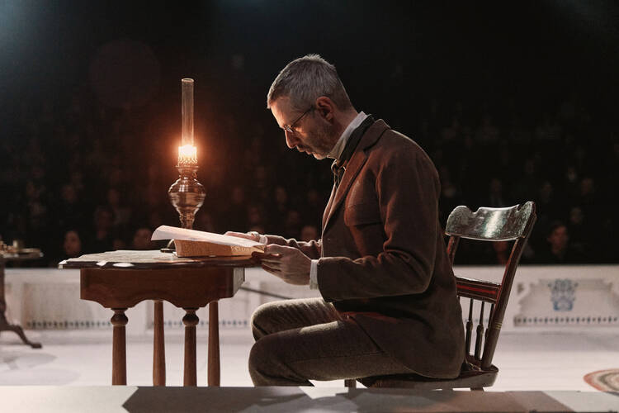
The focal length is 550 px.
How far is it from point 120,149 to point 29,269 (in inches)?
61.2

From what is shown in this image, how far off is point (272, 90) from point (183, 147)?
0.49 metres

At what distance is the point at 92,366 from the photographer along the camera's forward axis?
11.5 ft

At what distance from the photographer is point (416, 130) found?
5523 millimetres

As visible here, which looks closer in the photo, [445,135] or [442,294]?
[442,294]

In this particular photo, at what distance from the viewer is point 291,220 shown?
522 centimetres

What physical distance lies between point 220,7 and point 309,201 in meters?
2.12

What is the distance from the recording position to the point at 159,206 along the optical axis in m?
5.23

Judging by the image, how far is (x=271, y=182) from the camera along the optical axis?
17.6 ft

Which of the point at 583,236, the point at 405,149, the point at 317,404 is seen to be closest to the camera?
the point at 317,404

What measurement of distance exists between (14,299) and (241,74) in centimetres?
288

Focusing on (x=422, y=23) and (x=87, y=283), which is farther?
(x=422, y=23)

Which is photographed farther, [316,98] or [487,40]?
[487,40]

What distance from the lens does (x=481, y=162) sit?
549cm

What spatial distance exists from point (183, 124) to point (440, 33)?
173 inches

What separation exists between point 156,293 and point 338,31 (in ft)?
14.9

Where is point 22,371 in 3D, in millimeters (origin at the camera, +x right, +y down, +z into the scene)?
(-1755, 1008, 3391)

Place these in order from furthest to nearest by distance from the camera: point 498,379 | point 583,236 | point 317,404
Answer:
point 583,236 > point 498,379 > point 317,404

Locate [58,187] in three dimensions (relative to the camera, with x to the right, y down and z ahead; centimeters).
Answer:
(-239, -18, 527)

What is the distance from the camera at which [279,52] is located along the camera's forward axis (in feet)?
18.1

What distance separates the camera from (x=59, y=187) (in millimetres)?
5270

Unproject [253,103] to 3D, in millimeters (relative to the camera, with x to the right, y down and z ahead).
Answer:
(-557, -1027, 5539)

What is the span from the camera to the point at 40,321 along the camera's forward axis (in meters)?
4.25
